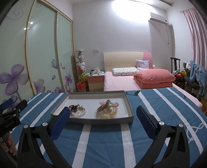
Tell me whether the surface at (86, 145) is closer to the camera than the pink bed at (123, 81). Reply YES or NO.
YES.
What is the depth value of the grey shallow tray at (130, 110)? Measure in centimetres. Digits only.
28.8
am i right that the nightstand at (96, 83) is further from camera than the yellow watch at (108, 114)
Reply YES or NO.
YES.
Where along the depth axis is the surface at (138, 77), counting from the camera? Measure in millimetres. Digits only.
1342
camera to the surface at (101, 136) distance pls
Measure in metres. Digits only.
0.211
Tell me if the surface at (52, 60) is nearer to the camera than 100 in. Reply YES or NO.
YES.
